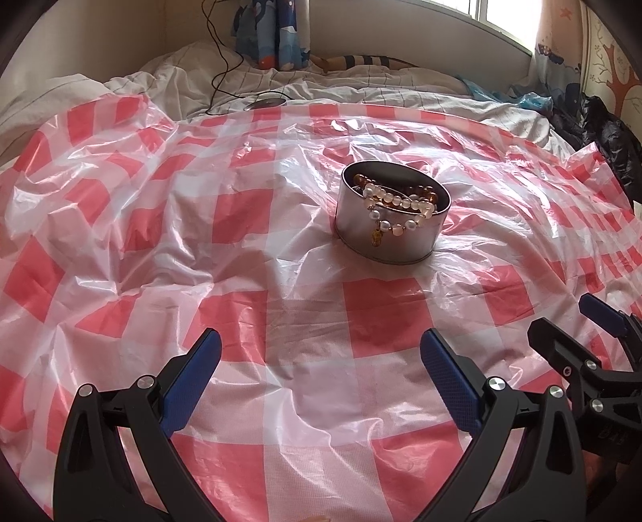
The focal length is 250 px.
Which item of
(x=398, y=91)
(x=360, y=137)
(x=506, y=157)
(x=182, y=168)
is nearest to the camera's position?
(x=182, y=168)

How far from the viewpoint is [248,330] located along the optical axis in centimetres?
15.4

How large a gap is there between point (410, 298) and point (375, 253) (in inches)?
1.85

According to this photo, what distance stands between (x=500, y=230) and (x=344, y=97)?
1.802 ft

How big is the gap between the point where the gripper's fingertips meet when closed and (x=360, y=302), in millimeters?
44

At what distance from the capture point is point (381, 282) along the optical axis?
173 millimetres

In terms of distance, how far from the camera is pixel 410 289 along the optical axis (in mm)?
169

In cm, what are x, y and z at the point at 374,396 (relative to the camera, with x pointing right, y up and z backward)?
(3.3, -8.0, -12.9)

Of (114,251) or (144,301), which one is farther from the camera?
(114,251)

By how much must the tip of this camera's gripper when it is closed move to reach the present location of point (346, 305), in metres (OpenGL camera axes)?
(0.019, 0.006, -0.031)

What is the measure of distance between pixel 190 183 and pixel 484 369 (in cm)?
31.6

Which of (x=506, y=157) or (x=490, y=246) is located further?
(x=506, y=157)

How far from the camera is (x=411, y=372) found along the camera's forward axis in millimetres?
137

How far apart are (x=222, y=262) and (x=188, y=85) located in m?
0.608

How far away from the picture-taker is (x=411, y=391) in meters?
0.130

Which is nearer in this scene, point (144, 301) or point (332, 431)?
point (332, 431)

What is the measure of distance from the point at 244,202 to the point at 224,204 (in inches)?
0.77

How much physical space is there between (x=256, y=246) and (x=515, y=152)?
0.615 m

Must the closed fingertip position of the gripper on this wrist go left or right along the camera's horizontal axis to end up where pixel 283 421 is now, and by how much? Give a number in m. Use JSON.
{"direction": "left", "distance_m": 0.018}

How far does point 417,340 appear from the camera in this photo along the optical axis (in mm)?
148

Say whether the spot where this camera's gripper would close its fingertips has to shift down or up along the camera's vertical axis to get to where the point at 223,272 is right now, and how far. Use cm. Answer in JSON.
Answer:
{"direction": "up", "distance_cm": 2.6}

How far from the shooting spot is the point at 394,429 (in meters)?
0.112

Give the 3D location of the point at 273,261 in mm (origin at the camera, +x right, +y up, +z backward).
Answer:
(-33, 0, -181)

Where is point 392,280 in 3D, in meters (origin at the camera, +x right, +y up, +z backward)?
(0.054, -0.014, -0.175)

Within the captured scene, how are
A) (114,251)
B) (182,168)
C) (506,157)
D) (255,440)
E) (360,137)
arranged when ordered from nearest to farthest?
(255,440) < (114,251) < (182,168) < (360,137) < (506,157)

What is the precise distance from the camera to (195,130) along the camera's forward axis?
0.380 m

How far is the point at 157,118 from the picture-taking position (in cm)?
36.1
